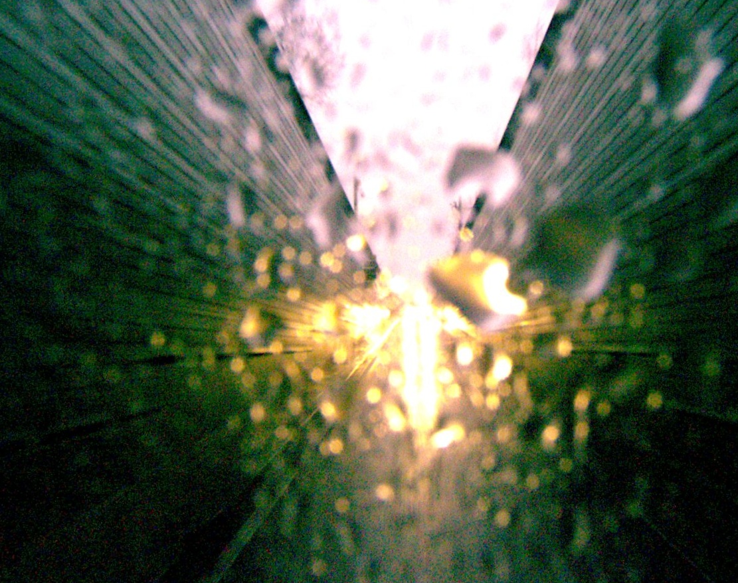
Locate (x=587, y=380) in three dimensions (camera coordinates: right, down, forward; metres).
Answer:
(3.00, 1.22, 8.09)

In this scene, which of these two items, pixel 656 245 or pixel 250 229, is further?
pixel 250 229

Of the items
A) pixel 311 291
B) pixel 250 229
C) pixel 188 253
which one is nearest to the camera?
pixel 188 253

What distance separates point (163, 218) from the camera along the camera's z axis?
625 cm

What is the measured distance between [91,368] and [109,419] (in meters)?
0.50

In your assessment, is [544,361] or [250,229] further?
[544,361]

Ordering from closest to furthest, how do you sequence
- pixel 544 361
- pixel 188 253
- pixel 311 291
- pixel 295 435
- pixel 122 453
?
pixel 122 453, pixel 188 253, pixel 295 435, pixel 544 361, pixel 311 291

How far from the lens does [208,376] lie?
24.7 feet

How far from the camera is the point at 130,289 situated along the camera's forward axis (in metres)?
5.53

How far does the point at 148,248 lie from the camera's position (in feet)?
19.5

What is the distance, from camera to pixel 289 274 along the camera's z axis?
12.2 metres

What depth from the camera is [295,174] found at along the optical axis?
42.2ft

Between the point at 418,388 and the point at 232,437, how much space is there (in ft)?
15.1

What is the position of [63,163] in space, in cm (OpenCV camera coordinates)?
(-219, -92, 458)

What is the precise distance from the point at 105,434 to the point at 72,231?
1.65 meters

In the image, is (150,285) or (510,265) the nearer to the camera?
(150,285)

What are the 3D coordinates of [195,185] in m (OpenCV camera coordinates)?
(-1.98, -1.21, 7.17)

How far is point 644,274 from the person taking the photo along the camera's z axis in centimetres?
598

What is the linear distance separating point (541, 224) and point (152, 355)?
7535mm

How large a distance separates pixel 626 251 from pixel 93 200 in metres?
5.21

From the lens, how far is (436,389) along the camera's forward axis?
1139 cm

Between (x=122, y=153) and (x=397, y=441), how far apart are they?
4374mm

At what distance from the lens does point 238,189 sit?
348 inches
